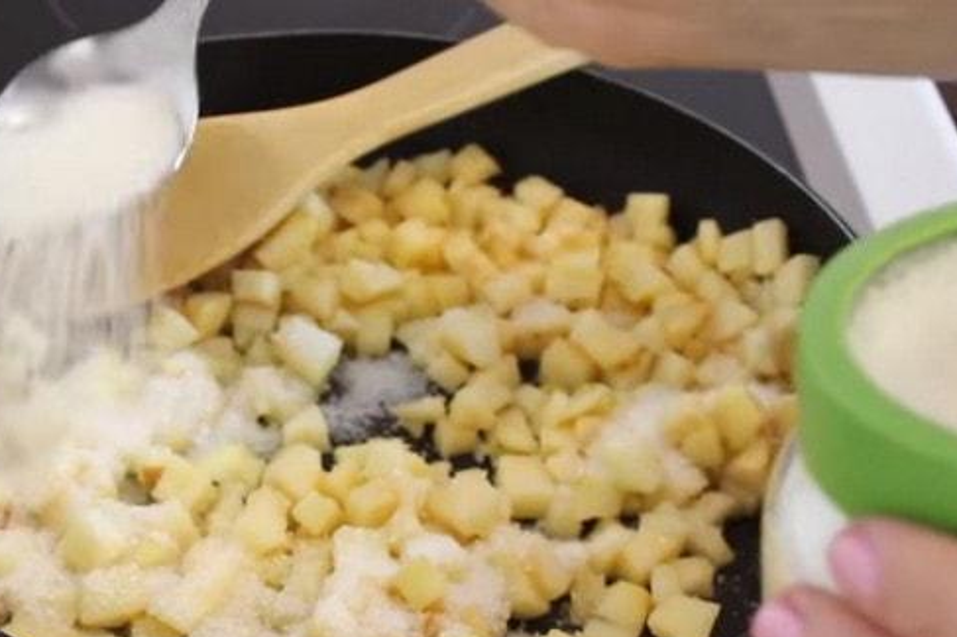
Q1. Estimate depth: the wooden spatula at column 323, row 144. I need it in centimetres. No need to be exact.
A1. 79 centimetres.

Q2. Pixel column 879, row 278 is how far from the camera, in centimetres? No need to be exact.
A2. 53 centimetres.

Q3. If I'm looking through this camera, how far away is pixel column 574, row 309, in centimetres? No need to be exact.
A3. 80 centimetres.

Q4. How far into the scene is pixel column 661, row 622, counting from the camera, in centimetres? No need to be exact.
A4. 71 centimetres.

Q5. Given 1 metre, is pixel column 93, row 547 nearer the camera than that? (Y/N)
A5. Y.

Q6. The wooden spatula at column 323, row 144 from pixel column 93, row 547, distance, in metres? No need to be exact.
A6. 0.15 metres.

